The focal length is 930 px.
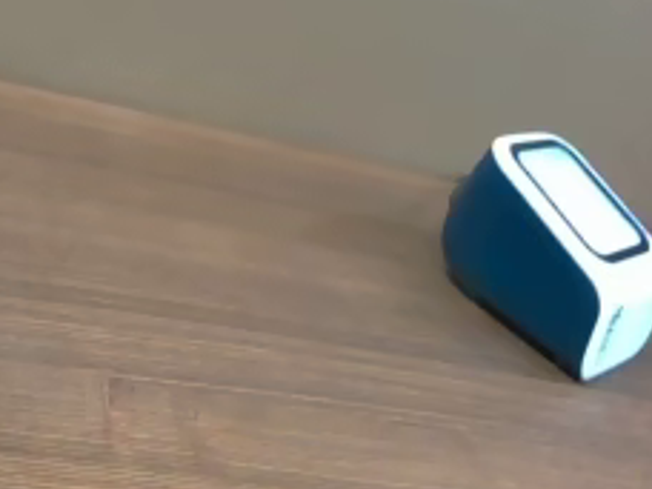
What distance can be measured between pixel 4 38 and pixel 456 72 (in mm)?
314

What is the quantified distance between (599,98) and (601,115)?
0.01 metres

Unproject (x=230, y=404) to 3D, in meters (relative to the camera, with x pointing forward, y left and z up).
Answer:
(0.400, 0.043, -0.068)

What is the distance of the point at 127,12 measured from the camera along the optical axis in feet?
1.94

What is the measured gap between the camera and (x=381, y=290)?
1.759 ft

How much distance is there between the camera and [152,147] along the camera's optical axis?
584 millimetres

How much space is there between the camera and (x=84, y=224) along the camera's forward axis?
1.557 ft

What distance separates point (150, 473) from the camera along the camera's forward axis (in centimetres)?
34.7

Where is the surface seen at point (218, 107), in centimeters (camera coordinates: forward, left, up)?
(64.4, 7.7, 9.6)

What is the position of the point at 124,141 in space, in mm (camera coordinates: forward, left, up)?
(572, 128, 65)

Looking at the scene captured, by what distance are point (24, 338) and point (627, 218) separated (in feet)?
1.17

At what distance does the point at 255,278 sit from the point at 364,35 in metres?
0.23

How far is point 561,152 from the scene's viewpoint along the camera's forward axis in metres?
0.57

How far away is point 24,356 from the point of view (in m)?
0.37

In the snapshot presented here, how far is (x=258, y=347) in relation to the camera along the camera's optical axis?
44.4 cm

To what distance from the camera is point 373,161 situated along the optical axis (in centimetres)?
69.2
